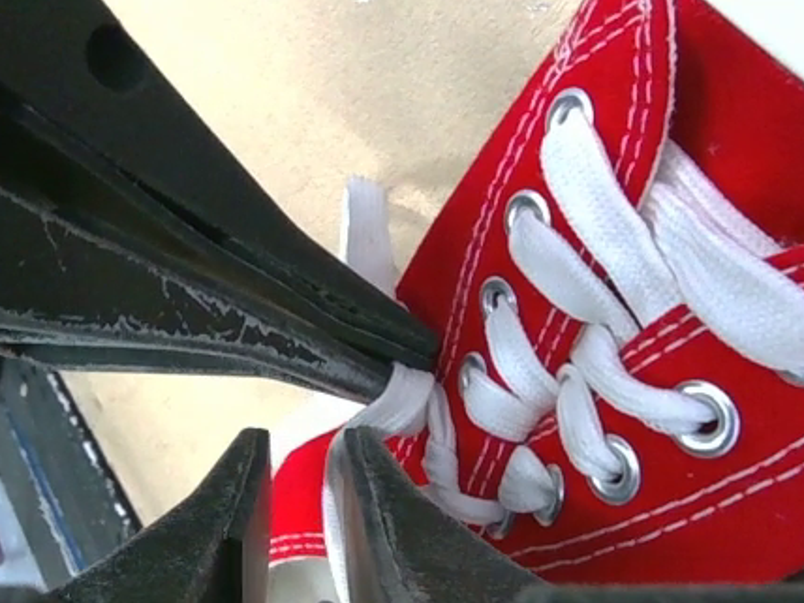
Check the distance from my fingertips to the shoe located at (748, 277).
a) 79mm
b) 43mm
a
